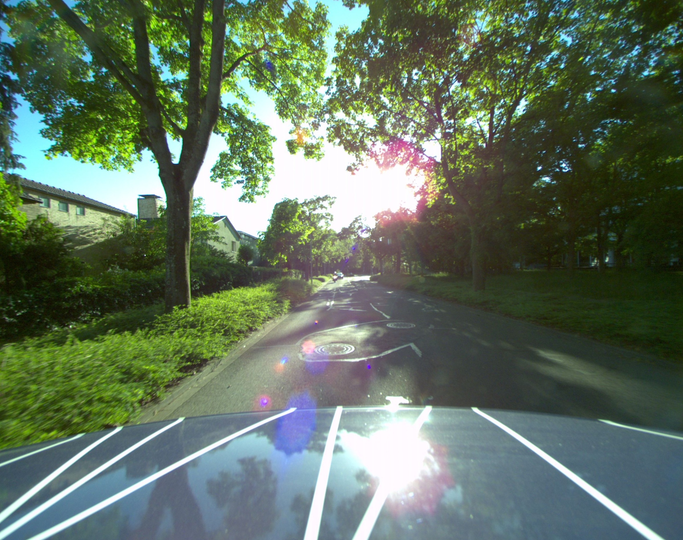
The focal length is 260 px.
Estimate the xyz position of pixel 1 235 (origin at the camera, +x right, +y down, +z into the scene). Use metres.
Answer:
(-8.25, -0.82, 6.36)

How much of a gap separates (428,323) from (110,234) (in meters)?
19.9

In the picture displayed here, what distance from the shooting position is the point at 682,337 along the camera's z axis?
4.35 m

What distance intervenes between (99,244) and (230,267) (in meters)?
7.72

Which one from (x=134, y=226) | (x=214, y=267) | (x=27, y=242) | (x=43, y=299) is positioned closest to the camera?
(x=43, y=299)

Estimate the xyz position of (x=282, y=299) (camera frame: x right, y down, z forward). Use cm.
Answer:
(-252, 124, 1110)

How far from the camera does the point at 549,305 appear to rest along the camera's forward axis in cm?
880

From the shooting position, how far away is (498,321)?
8571 millimetres

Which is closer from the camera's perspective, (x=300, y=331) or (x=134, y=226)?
(x=300, y=331)

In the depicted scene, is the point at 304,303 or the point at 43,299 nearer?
the point at 43,299

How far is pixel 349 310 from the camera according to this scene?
1281 centimetres

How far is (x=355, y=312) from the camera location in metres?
11.8

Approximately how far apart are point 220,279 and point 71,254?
26.4 ft

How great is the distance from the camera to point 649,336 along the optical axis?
478 centimetres

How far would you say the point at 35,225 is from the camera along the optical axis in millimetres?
7612

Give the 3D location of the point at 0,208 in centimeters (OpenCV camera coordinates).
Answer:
(-816, -147, 628)

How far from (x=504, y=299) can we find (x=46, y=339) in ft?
48.5

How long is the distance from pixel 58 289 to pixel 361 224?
42282mm

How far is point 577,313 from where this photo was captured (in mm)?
7066

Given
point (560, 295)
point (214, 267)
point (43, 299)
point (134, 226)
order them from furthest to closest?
point (134, 226)
point (214, 267)
point (560, 295)
point (43, 299)

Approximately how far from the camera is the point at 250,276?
20302 mm

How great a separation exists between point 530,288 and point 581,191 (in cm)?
728
